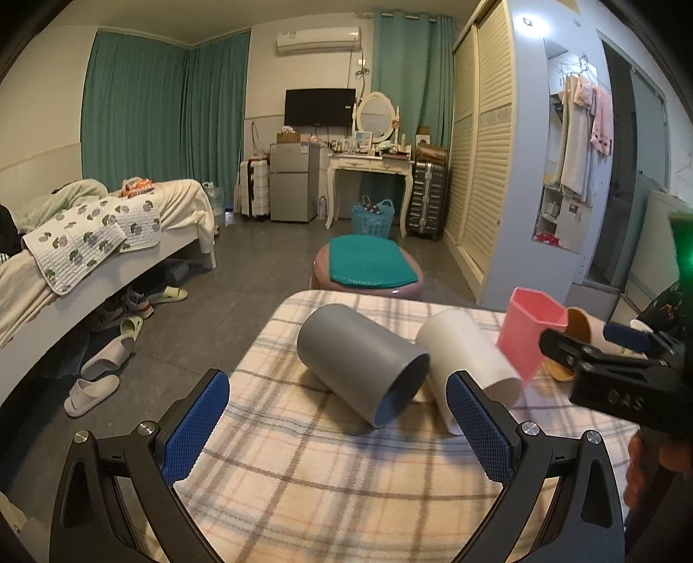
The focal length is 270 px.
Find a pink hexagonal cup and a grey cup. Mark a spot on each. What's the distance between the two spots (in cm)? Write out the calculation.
Pink hexagonal cup: at (526, 334), depth ≈ 18.7 cm
Grey cup: at (364, 364), depth ≈ 18.4 cm
Difference in the image plane ≈ 14.6 cm
Depth difference = 18.7 − 18.4 = 0.3 cm
Straight-line distance = √(difference in the image plane² + depth difference²) = √(14.6² + 0.3²) = 14.6 cm
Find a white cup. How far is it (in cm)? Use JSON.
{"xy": [468, 360], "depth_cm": 18.1}
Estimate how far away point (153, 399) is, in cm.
72.8
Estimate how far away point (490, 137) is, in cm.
123.0
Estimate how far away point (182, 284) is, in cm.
143.1
